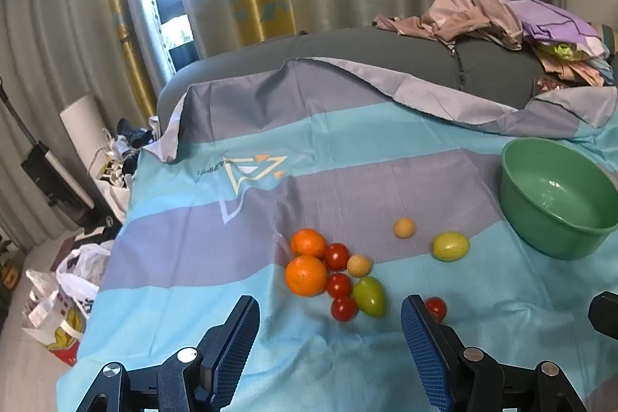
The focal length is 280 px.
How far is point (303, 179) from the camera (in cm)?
41.8
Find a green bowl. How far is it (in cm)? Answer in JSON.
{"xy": [561, 233], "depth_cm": 23.6}
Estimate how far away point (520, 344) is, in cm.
20.4
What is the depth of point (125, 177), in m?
0.52
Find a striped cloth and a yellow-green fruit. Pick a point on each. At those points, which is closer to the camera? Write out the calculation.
Striped cloth: pixel (379, 170), depth ≈ 41.0 cm
Yellow-green fruit: pixel (450, 245), depth ≈ 29.3 cm
Comparison: 29.3 < 41.0
Closer to the camera: yellow-green fruit
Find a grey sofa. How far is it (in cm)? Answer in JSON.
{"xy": [334, 47], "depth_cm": 54.1}
